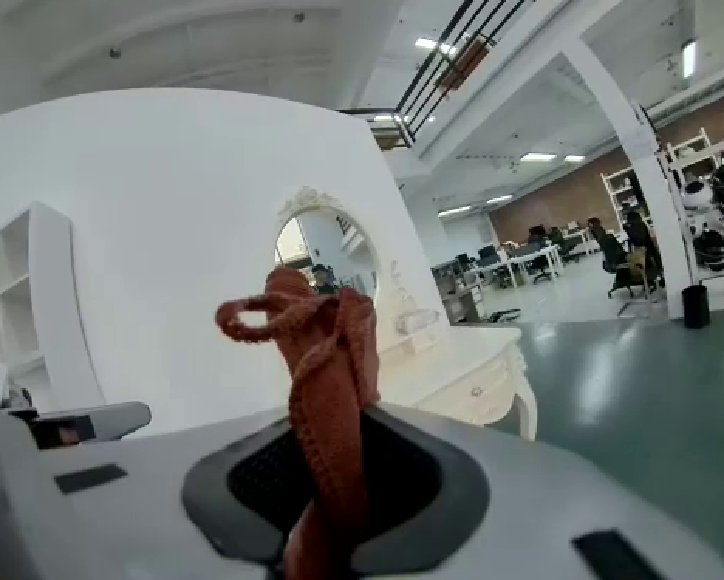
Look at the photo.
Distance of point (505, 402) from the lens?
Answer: 0.671 m
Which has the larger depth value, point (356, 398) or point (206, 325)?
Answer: point (206, 325)
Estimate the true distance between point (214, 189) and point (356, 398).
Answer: 1.035 m
